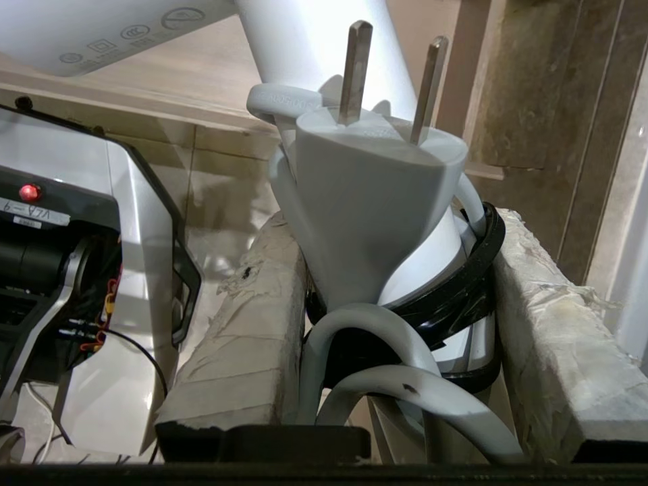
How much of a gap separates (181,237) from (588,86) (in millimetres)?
731

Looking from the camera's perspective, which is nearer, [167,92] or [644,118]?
[644,118]

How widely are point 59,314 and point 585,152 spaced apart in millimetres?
919

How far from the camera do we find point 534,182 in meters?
0.697

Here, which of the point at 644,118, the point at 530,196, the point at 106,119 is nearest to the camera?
the point at 644,118

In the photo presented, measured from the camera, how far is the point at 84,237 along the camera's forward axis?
2.664 feet

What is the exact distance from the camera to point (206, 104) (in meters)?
0.736

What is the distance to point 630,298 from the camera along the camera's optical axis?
1.853 feet

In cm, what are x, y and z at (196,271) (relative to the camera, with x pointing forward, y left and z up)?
(84.6, 23.9, -5.3)

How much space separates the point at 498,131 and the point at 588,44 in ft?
0.740

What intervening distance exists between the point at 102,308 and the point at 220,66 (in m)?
0.486

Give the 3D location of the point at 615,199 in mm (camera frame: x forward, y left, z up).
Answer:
(554, -391, 59)

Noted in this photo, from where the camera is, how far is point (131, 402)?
2.763 ft

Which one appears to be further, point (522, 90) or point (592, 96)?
point (522, 90)

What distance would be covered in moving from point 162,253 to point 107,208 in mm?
115

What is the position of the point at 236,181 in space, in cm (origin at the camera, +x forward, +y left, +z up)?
(102.3, 20.0, 14.0)

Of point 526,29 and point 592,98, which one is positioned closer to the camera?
point 592,98

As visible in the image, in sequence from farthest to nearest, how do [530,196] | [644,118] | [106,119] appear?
[106,119], [530,196], [644,118]

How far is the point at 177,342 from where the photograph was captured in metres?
0.862

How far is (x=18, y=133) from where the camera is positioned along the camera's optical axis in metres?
0.715

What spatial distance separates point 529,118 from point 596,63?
0.471 ft

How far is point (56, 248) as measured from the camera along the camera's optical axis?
2.641 feet

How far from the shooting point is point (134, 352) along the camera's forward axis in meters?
0.824
